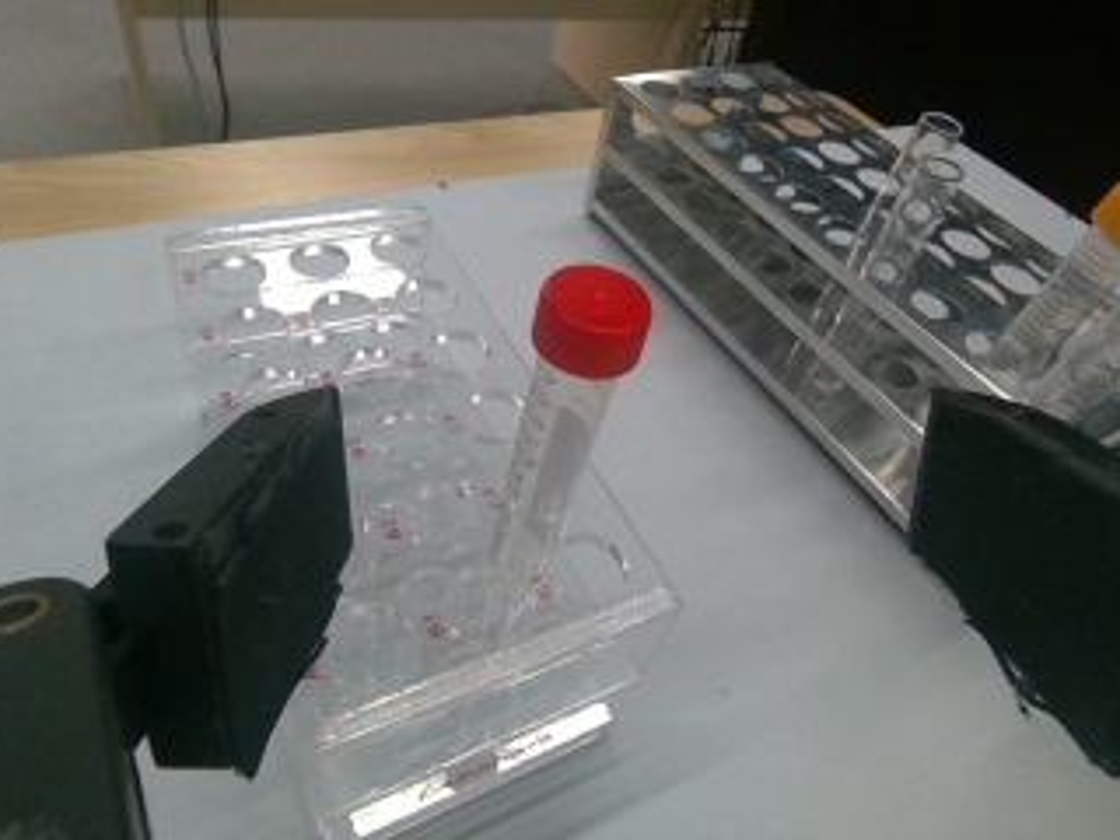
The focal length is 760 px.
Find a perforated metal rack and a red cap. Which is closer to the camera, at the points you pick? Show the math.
Perforated metal rack: at (740, 169), depth ≈ 30.3 cm
Red cap: at (593, 323), depth ≈ 13.2 cm
Depths: 13.2 < 30.3
Closer to the camera: red cap
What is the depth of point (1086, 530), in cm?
7.3
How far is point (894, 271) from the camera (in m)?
0.261
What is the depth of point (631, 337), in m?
0.134
